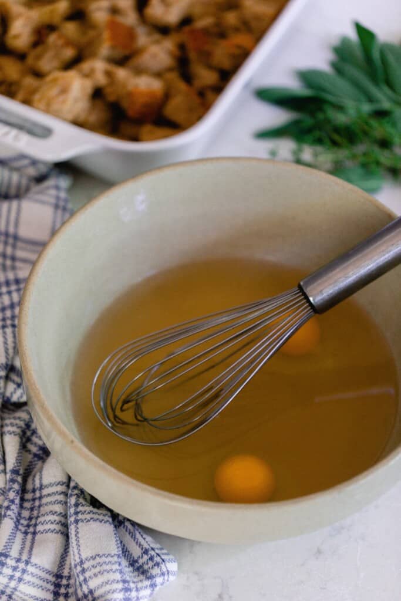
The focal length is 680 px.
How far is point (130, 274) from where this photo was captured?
66cm

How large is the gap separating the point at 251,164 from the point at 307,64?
436 millimetres

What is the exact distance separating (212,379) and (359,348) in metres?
0.14

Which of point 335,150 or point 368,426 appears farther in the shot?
point 335,150

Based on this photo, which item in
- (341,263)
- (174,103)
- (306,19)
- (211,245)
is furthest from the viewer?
(306,19)

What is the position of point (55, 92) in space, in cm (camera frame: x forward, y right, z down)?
(79, -17, -24)

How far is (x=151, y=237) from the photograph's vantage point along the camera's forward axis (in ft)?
2.12

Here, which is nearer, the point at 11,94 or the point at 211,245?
the point at 211,245

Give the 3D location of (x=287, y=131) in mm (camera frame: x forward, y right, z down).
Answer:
(875, 112, -218)

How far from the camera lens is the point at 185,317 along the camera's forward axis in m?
0.64

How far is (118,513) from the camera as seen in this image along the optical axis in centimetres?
53

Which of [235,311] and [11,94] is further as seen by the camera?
[11,94]

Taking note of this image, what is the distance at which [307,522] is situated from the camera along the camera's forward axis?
427 mm

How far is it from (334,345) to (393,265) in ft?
0.44

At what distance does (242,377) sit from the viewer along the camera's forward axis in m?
0.54

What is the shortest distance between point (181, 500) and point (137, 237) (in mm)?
296

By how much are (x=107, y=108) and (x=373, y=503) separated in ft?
1.82

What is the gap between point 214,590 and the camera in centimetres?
51

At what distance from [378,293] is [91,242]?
0.26 m

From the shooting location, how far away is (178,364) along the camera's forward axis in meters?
0.56

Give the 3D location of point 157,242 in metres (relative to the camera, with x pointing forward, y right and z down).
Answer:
(0.65, -0.04, -0.06)

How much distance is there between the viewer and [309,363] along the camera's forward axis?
0.62 m

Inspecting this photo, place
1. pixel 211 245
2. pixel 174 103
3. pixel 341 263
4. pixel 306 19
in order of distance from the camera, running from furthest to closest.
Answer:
pixel 306 19 → pixel 174 103 → pixel 211 245 → pixel 341 263
